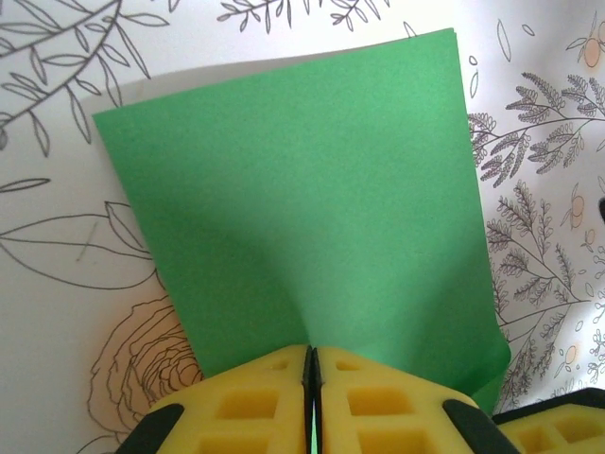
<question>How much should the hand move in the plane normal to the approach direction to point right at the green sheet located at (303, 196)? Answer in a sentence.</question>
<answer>Shift 0.2 cm to the left and 4.0 cm up.</answer>
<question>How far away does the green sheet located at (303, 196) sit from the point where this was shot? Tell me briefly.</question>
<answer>Roughly 8.7 cm.</answer>
